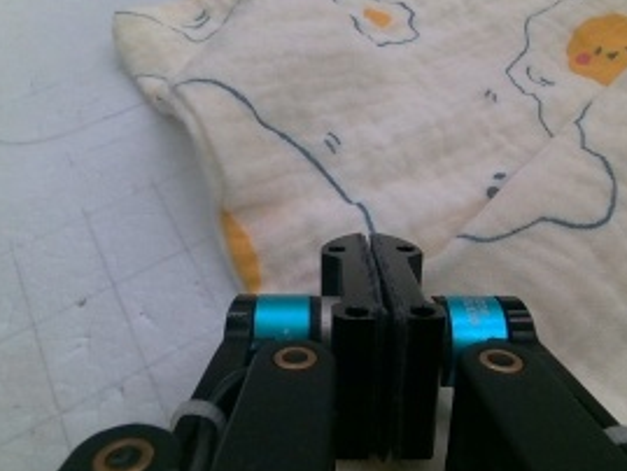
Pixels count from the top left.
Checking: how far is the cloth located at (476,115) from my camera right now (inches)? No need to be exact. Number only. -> 6
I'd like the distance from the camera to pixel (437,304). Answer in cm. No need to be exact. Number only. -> 8
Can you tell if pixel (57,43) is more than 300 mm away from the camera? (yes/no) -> No.
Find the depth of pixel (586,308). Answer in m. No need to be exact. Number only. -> 0.10
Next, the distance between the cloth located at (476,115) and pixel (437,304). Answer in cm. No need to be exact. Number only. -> 9
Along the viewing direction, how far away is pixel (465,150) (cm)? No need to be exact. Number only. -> 14
